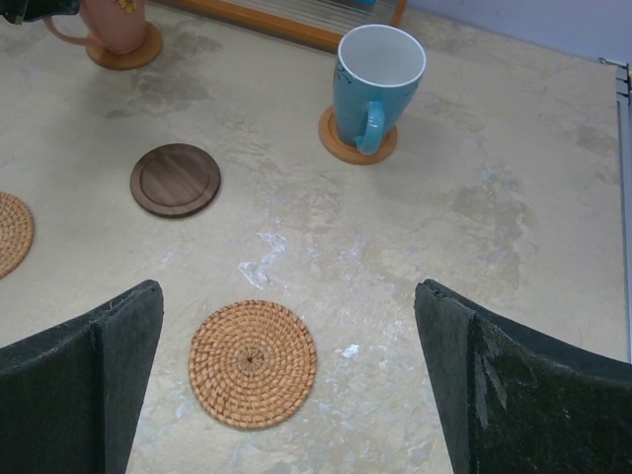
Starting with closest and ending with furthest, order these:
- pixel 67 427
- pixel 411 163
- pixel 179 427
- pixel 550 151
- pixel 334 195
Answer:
pixel 67 427 < pixel 179 427 < pixel 334 195 < pixel 411 163 < pixel 550 151

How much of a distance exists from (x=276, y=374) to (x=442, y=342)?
254mm

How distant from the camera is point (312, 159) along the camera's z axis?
46.8cm

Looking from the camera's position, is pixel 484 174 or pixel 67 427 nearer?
pixel 67 427

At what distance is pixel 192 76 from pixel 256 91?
0.08 meters

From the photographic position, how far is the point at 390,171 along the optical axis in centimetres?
47.3

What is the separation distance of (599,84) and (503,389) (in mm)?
643

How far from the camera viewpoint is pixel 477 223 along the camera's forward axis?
1.492ft

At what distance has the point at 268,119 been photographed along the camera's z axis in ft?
1.59

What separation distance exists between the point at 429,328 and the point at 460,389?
0.089ft

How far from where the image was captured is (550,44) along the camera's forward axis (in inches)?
24.77

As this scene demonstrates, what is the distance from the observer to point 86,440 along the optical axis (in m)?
0.09

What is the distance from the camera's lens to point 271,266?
40.2 cm

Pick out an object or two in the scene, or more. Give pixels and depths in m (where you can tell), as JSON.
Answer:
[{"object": "dark brown coaster", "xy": [175, 180], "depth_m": 0.428}, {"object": "blue mug", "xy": [376, 85]}]

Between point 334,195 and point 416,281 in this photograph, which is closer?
point 416,281

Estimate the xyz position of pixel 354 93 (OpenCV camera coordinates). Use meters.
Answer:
(0.034, -0.130, 0.393)

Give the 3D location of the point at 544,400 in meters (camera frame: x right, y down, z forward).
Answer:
(0.040, 0.028, 0.075)

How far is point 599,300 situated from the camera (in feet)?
1.41
